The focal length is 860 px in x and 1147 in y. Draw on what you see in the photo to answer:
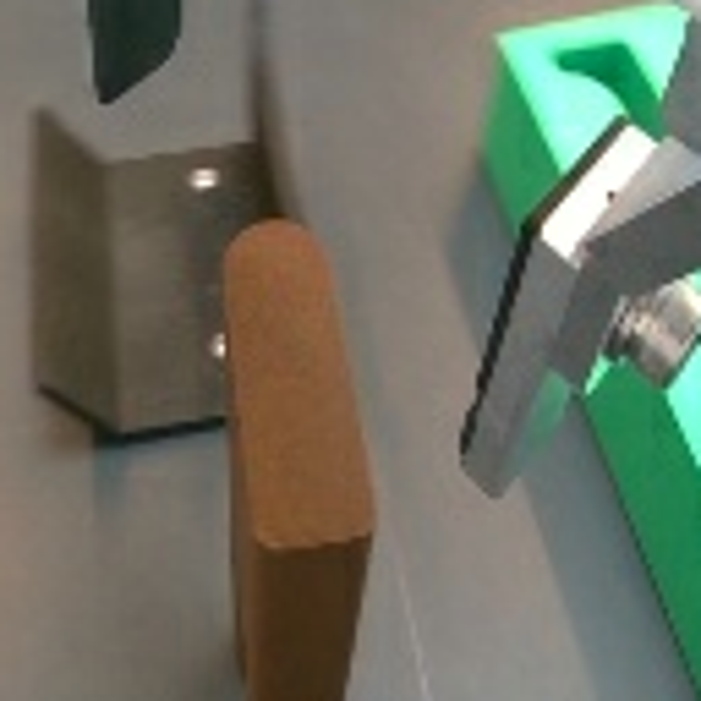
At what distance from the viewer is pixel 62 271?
341mm

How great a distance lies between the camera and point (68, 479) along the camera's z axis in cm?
32.9

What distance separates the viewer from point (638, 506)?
337 millimetres

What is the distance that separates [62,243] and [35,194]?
2.0 centimetres

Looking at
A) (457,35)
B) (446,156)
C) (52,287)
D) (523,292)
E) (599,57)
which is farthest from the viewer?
(457,35)

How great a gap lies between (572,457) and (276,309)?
20.7 cm

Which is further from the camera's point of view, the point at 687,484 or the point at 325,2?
the point at 325,2

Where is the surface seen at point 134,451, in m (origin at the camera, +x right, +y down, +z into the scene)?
(-0.087, 0.031, 0.338)

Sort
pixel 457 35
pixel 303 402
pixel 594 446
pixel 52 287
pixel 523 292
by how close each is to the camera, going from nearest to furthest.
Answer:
pixel 523 292 → pixel 303 402 → pixel 52 287 → pixel 594 446 → pixel 457 35

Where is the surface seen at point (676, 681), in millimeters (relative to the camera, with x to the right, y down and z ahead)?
(114, 88, 316)

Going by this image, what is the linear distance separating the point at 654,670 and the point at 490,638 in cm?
5.8

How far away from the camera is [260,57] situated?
0.36 meters

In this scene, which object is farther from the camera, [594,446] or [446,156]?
[446,156]

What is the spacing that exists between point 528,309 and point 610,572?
241mm

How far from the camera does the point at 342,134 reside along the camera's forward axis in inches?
17.18

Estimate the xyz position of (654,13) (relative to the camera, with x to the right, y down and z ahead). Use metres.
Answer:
(0.137, -0.115, 0.415)

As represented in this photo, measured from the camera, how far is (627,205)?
10.3 cm

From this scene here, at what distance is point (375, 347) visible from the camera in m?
0.37

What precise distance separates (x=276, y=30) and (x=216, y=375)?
18.5 cm

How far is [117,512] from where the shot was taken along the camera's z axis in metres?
0.32

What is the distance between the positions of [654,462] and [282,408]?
0.20m

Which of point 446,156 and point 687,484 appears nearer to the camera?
point 687,484

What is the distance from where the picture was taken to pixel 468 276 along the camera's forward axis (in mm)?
399
